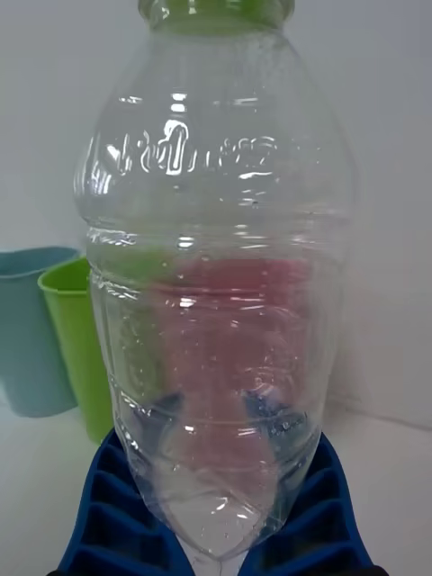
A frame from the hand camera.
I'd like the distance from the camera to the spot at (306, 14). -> Around 0.349 meters.
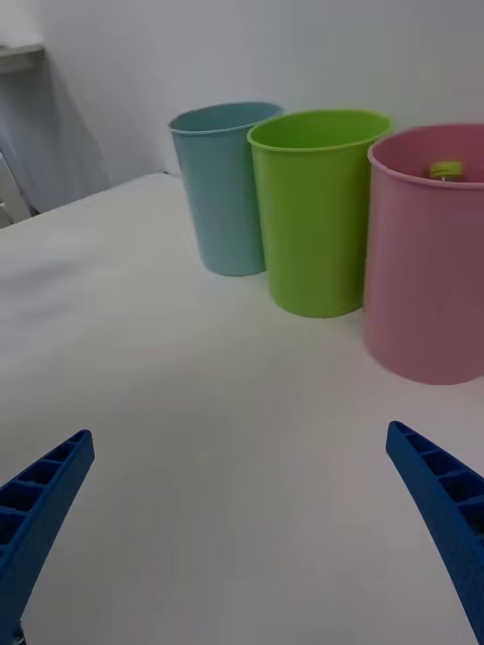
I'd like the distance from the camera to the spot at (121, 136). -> Around 1.147 meters.
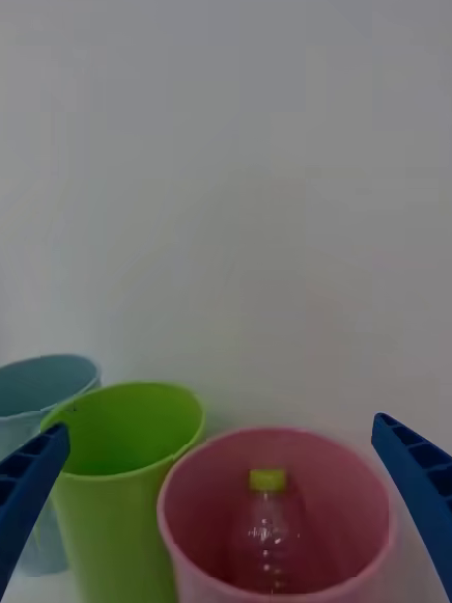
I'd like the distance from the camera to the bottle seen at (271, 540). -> Around 0.343 meters.
